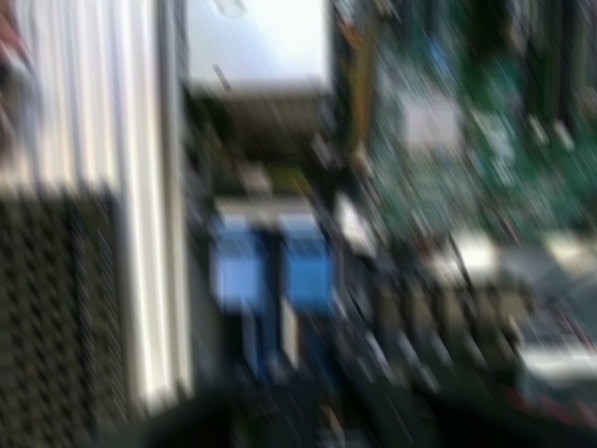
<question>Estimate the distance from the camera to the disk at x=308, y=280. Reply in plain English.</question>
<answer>The depth at the disk at x=308, y=280 is 0.174 meters.</answer>
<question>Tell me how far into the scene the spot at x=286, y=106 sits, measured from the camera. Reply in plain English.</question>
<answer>Measured from the camera, the spot at x=286, y=106 is 0.191 meters away.</answer>
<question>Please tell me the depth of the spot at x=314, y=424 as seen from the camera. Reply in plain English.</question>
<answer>Looking through the camera, the spot at x=314, y=424 is about 0.079 meters away.</answer>
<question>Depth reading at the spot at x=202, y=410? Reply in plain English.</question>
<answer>Along the camera's viewing axis, the spot at x=202, y=410 is 0.089 meters out.</answer>
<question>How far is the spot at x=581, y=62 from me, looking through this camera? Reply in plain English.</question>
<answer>The camera is separated from the spot at x=581, y=62 by 0.288 meters.</answer>
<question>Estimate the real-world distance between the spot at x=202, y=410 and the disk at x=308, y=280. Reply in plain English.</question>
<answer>The disk at x=308, y=280 lies at a distance from the spot at x=202, y=410 of about 0.092 meters.</answer>
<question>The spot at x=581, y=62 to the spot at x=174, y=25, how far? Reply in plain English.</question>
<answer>Taking depth into account, the spot at x=581, y=62 and the spot at x=174, y=25 are 0.312 meters apart.</answer>
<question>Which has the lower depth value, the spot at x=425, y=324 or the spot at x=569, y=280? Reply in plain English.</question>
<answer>Of the two, the spot at x=425, y=324 and the spot at x=569, y=280, the one nearest the camera is the spot at x=425, y=324.</answer>
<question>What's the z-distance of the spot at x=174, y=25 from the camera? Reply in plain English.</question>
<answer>From where the picture was taken, the spot at x=174, y=25 is about 0.154 meters away.</answer>
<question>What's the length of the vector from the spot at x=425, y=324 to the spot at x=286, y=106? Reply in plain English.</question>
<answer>The Euclidean distance from the spot at x=425, y=324 to the spot at x=286, y=106 measures 0.160 meters.</answer>
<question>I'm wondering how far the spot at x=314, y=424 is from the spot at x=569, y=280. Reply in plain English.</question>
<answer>Straight-line distance, the spot at x=569, y=280 to the spot at x=314, y=424: 0.326 meters.</answer>
